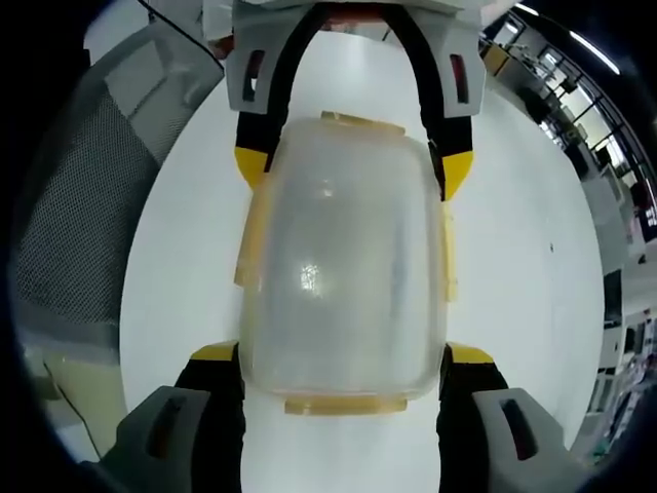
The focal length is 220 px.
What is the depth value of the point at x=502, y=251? 0.213 m.
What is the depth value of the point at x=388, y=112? 0.244 m.
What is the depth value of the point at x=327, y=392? 0.125 m.
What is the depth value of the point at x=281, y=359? 0.130 m.
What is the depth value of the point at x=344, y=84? 0.253 m.
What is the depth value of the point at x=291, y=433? 0.131 m.
